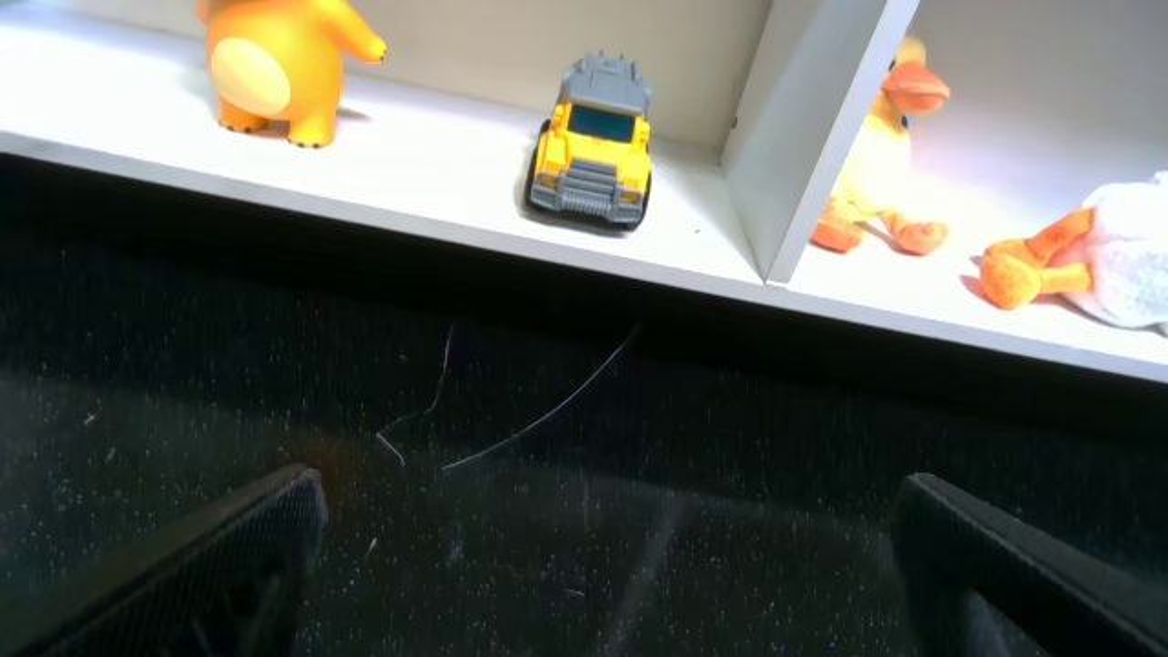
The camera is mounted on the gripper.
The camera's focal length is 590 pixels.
With the gripper camera view in mind, would the shelved yellow truck be wider than 0.1 m?
(a) Yes
(b) No
=> (b)
To end up at the yellow plush toy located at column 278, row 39, should the shelved yellow truck be nudged left or right?
(a) right
(b) left
=> (b)
Left or right: which way does the yellow plush duck travel to reach the yellow plush toy in this shot?
(a) left
(b) right
=> (a)
In this photo, would you say the yellow plush toy is down or up from the shelved yellow truck?
(a) up
(b) down
=> (a)
Down or up in the picture: which way must the yellow plush duck go to end up at the yellow plush toy?
(a) down
(b) up
=> (b)
